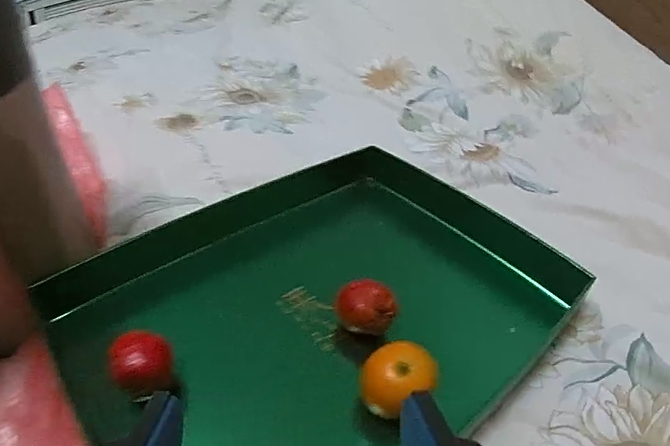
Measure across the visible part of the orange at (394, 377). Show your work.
True size ≈ 3.9 cm
Edges: (364, 403), (426, 350)
Apparent size = √((426 - 364)² + (403 - 350)²) = 82 px
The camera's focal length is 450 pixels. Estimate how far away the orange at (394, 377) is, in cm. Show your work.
Distance from the camera = focal length · true size / apparent size = 450 · 3.9 / 82 = 21.4 cm
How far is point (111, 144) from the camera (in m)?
0.43
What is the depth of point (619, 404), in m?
0.21
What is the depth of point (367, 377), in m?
0.20
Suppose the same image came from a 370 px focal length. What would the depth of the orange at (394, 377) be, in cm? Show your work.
Distance from the camera = focal length · true size / apparent size = 370 · 3.9 / 82 = 17.6 cm
